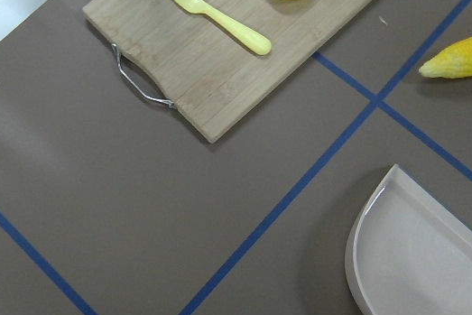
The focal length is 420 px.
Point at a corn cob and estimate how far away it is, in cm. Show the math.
Location: (469, 58)
Endpoints: (455, 43), (462, 77)
Span in pixels = √((462 - 455)² + (77 - 43)²) = 35 px
Real span ≈ 3.9 cm
Depth = focal length × real span / span in pixels = 420 × 3.9 / 35 = 46.8 cm
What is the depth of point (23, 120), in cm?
50.4
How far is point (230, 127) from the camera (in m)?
0.49
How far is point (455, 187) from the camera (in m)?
0.48
